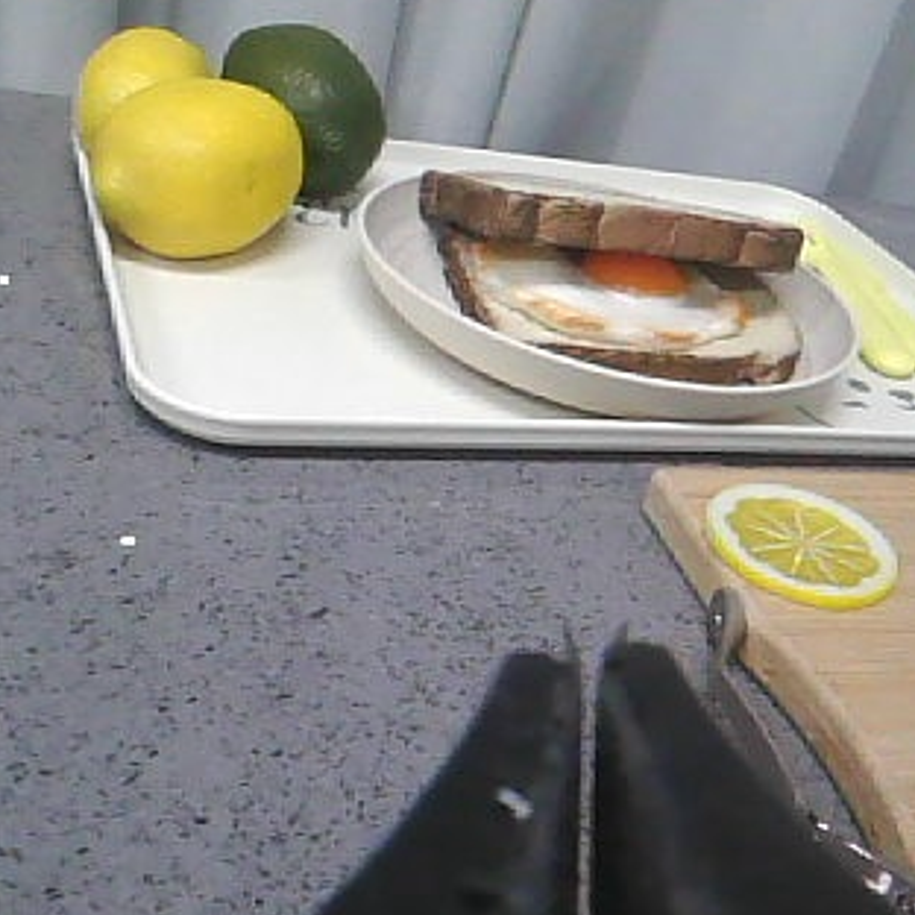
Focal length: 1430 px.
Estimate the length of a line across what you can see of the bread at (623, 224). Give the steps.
True size ≈ 15.2 cm
Edge pixels: (421, 198), (799, 248)
Apparent size = √((799 − 421)² + (248 − 198)²) = 381 px
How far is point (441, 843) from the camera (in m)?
0.088
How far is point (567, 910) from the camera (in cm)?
9.5
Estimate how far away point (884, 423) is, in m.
0.552
